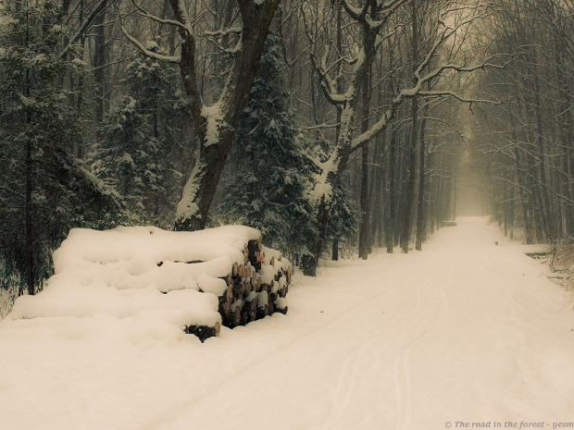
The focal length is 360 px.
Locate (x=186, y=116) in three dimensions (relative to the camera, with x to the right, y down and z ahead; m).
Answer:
(-4.19, -4.10, 14.97)

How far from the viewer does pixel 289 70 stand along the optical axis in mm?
23529

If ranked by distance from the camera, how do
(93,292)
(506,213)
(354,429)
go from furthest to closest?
(506,213)
(93,292)
(354,429)

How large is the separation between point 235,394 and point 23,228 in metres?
7.01

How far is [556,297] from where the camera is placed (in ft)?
29.4

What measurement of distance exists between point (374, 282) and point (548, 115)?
1738 cm

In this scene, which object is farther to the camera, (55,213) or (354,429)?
(55,213)

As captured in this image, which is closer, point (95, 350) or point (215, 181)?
point (95, 350)

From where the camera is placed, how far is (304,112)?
94.0 ft

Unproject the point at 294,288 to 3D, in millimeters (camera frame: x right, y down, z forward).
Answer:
(223, 2086, 10101)

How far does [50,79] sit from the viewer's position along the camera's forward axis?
7.60 meters

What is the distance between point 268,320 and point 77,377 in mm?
3418

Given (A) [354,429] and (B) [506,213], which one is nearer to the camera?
(A) [354,429]

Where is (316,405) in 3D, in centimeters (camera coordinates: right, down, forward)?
(28, 183, 343)

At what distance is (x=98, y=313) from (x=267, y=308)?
2.94m

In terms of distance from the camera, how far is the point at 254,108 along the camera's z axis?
11.7 m

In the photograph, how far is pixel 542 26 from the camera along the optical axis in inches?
814

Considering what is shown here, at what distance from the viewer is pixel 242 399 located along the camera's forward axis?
354 centimetres

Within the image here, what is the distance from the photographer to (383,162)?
2400 centimetres

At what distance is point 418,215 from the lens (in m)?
23.2

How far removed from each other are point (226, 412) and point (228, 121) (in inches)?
253

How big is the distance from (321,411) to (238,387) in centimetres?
96

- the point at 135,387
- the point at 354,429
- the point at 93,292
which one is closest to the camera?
the point at 354,429
